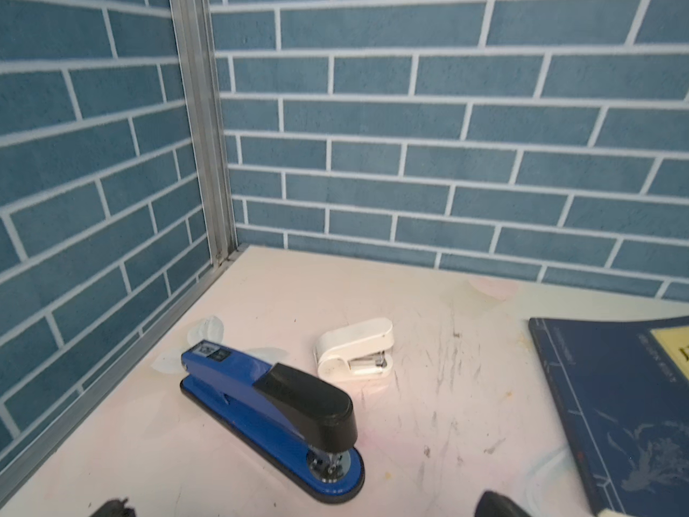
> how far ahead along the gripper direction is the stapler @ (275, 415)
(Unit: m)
Around 0.10 m.
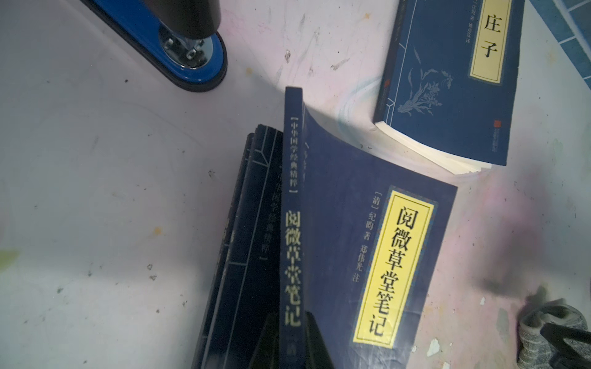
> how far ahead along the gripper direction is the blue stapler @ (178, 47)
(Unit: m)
Around 0.08 m.
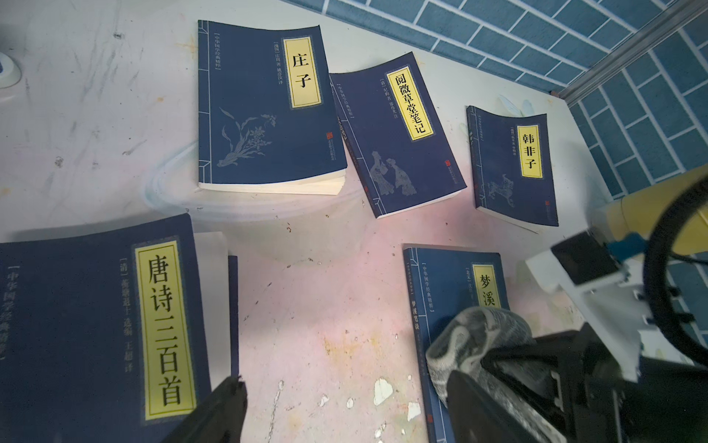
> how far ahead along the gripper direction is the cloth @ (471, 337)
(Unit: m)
Around 0.11 m.
